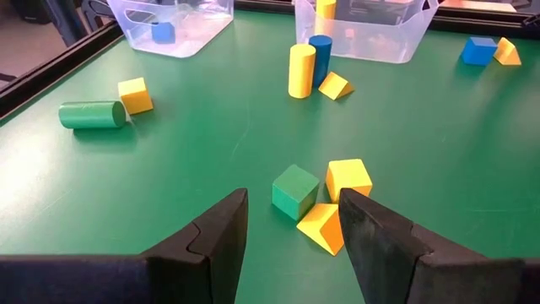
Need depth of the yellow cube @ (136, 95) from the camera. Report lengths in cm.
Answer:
roughly 33.0cm
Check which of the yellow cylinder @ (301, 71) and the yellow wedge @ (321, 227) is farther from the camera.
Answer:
the yellow cylinder
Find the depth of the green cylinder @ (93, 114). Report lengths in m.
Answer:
roughly 0.307m
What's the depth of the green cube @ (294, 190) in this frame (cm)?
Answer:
roughly 22.4cm
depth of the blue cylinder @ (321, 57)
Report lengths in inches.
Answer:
roughly 13.5in
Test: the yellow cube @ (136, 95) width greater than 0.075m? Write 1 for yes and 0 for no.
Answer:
0
